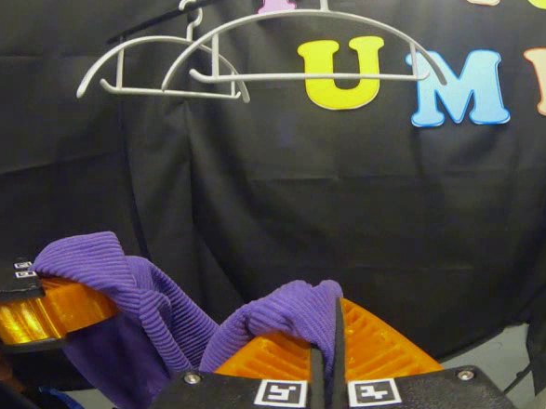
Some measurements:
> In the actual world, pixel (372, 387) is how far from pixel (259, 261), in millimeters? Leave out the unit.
1133
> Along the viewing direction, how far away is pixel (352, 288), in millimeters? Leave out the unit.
1050
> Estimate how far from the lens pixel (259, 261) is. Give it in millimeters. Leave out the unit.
1183
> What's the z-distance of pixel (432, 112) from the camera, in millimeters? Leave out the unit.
831
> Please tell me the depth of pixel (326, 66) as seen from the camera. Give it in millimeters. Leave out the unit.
956
